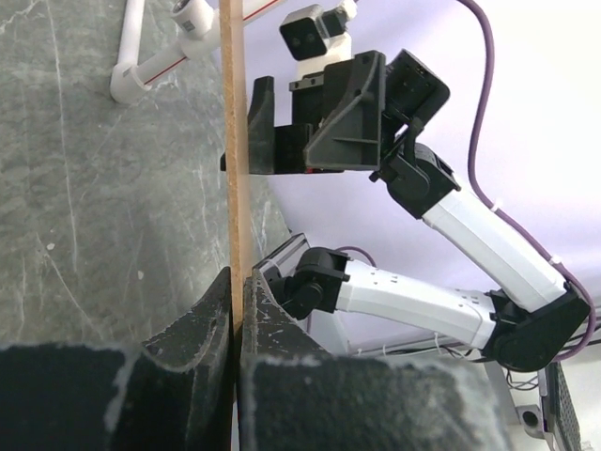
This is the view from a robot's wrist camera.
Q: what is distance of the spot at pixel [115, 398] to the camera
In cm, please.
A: 3.1 cm.
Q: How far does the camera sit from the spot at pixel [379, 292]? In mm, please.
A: 539 mm.
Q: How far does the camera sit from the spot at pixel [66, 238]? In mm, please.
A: 368 mm.
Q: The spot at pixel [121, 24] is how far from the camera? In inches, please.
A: 22.0 in.
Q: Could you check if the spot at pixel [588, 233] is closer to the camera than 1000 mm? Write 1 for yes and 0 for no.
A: 1
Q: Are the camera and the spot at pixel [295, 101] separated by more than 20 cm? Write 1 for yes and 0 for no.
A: 1
